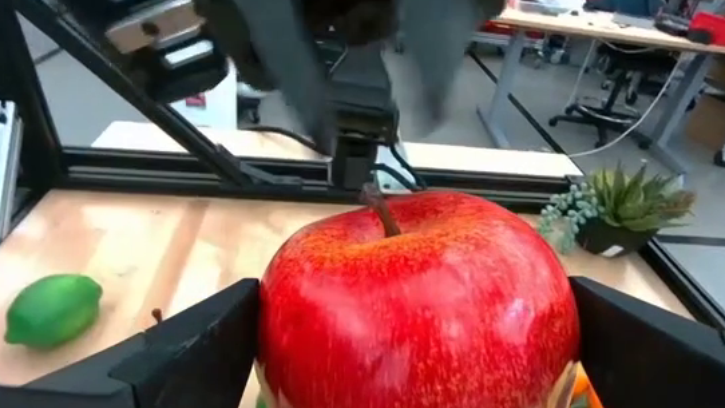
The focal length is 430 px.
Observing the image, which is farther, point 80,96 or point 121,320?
point 80,96

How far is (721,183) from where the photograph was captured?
102.15 inches

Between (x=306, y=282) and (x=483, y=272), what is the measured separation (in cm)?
3.5

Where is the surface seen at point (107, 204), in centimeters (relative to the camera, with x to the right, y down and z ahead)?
(-29.4, 0.0, 49.9)

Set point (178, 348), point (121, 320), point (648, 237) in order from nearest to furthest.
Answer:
point (178, 348), point (121, 320), point (648, 237)

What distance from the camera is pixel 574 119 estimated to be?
306.0 centimetres

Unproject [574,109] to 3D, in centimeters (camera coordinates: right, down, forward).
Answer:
(152.8, -68.2, 309.5)

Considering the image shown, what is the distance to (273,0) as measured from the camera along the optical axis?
113 mm

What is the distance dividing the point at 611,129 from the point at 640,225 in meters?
2.87

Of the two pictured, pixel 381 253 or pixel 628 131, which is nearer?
pixel 381 253

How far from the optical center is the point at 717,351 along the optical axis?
0.06m

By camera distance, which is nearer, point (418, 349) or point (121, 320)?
point (418, 349)

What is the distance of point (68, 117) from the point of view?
2.31 metres

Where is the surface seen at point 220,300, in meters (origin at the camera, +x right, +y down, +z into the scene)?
(-0.030, 0.020, 0.090)

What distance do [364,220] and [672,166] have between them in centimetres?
324.7

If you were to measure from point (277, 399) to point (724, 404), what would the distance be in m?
0.08

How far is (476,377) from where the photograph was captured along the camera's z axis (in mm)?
73

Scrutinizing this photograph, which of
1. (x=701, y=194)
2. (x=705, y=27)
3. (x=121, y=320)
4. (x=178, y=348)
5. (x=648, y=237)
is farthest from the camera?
(x=701, y=194)

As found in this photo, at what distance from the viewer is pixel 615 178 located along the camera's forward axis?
0.47 m

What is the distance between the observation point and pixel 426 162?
25.37 inches

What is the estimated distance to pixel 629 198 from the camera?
1.498 ft

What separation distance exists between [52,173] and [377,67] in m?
0.39

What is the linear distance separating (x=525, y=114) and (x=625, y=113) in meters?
0.68
